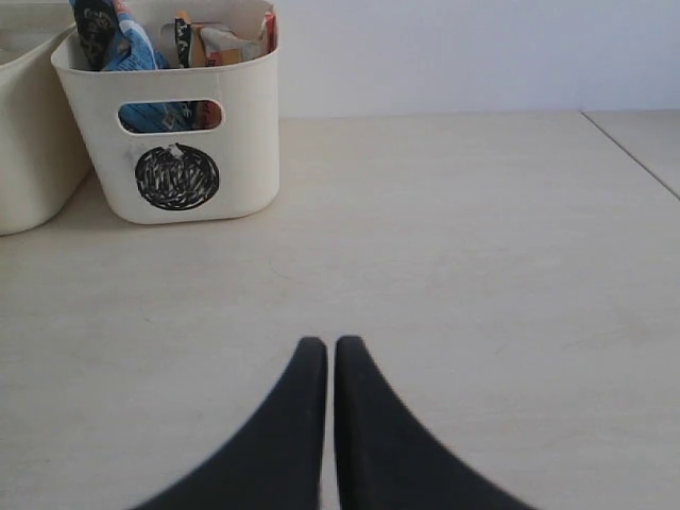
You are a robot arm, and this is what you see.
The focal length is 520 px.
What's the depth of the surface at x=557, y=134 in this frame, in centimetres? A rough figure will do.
63 cm.
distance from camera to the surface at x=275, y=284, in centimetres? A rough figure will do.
41 cm.
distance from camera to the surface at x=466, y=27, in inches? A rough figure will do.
24 in.
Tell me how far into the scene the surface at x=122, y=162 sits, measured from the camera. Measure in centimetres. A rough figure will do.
43 cm.
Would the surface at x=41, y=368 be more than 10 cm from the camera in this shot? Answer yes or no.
Yes.
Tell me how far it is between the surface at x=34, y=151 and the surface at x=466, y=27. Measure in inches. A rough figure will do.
18 in.
